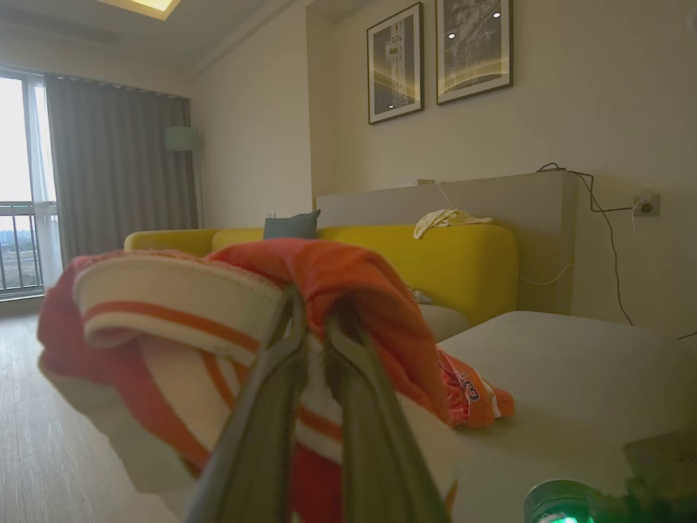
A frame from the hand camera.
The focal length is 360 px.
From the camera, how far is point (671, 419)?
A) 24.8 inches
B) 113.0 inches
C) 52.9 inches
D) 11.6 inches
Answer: A)
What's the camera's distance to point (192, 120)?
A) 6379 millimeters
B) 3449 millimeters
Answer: B)
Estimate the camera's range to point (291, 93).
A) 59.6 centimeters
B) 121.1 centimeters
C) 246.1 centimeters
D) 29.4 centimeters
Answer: C)
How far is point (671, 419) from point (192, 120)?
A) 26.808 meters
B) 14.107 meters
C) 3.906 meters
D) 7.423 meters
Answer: C)
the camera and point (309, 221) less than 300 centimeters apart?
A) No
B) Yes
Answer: B)
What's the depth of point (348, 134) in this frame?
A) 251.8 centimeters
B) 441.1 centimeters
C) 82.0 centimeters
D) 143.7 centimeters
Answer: A)
